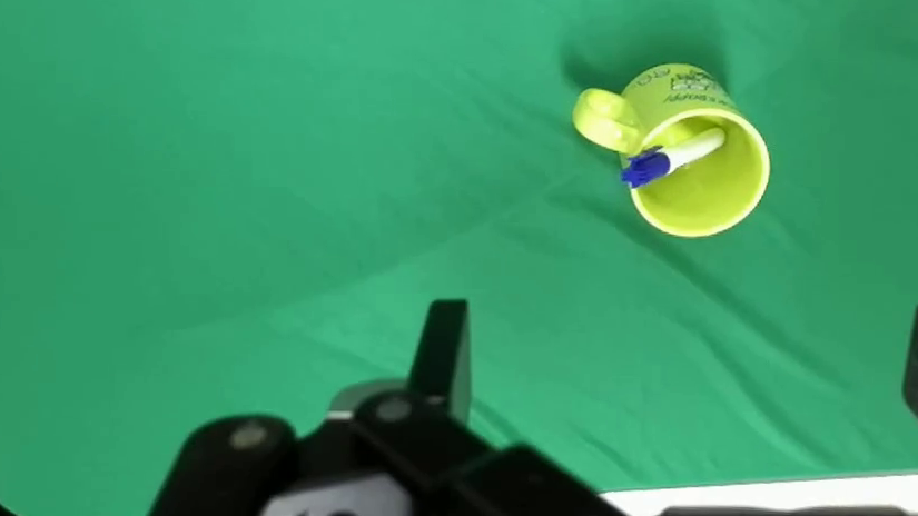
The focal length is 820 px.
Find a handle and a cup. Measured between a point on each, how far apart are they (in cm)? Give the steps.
Handle: pixel (603, 116), depth ≈ 50.8 cm
Cup: pixel (672, 105), depth ≈ 50.1 cm
Offset across the image ≈ 4.2 cm
Depth offset = 50.8 - 50.1 = 0.7 cm
Distance = √(offset across the image² + depth offset²) = √(4.2² + 0.7²) = 4.3 cm
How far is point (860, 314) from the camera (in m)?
0.685
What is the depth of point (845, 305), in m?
0.680
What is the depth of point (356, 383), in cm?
68.7
